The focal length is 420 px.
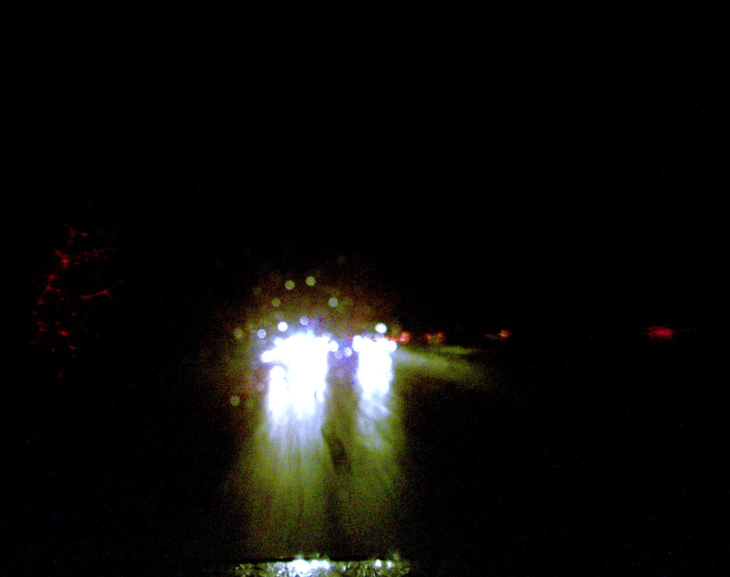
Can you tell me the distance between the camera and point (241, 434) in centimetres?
716

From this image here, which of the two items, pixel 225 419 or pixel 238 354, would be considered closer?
pixel 225 419

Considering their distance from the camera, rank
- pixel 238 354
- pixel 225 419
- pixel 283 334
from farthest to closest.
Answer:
pixel 238 354 → pixel 283 334 → pixel 225 419

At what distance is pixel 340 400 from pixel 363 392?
163cm

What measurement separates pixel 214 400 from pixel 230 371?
10.7m

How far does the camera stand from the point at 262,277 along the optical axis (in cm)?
5247

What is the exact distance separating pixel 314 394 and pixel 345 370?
886cm

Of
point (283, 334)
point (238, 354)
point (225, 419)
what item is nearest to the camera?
point (225, 419)

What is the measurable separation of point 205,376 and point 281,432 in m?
13.2

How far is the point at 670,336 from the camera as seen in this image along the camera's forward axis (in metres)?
26.0

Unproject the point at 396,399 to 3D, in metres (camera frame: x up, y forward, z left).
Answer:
(-2.90, 11.02, -0.85)

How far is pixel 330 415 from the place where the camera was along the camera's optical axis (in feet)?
29.0

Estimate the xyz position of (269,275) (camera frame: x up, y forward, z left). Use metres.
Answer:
(1.66, 51.43, 11.64)

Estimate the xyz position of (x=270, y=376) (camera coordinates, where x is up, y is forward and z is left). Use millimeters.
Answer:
(-3892, 18346, 4202)

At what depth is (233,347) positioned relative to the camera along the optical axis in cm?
4594

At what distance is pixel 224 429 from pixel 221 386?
7.59m

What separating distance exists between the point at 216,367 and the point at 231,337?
20.1 metres

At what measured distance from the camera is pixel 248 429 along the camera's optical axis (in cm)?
763

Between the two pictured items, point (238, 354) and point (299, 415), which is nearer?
point (299, 415)

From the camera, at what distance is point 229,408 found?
32.6 ft

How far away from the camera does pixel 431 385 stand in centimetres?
1414

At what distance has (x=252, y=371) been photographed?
21584 millimetres

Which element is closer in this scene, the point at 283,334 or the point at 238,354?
the point at 283,334
